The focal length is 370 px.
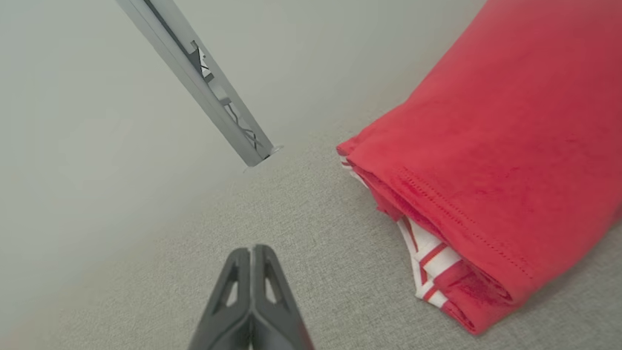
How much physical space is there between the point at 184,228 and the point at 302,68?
1.392ft

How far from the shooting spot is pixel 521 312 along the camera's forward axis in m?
0.196

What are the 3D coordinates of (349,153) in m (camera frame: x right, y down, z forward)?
(0.027, -0.015, 0.281)

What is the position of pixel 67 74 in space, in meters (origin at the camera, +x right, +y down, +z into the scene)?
(-0.443, -0.188, 0.633)

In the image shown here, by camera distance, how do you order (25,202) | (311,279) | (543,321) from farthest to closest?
(25,202) → (311,279) → (543,321)

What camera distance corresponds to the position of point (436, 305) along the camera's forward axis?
21.3 centimetres

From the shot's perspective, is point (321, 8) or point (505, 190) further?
point (321, 8)

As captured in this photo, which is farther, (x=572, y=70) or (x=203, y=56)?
(x=203, y=56)

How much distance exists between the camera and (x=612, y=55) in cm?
22.1

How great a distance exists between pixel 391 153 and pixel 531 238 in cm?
9.1

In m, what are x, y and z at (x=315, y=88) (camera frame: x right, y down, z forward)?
(0.004, -0.170, 0.768)

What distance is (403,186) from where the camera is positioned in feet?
0.762

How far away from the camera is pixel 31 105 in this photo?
635mm

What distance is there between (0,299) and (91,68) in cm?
66.4

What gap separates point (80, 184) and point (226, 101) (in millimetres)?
362

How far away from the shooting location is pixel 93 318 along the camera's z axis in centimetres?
38.1

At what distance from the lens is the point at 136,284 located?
0.391 meters

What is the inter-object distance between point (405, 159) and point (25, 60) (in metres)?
0.699

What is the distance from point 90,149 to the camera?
0.699 meters

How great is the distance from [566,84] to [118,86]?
675mm

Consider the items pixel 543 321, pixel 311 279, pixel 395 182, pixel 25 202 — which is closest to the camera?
pixel 543 321

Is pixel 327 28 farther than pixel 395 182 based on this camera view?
Yes

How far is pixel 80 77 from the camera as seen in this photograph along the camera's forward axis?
25.22 inches
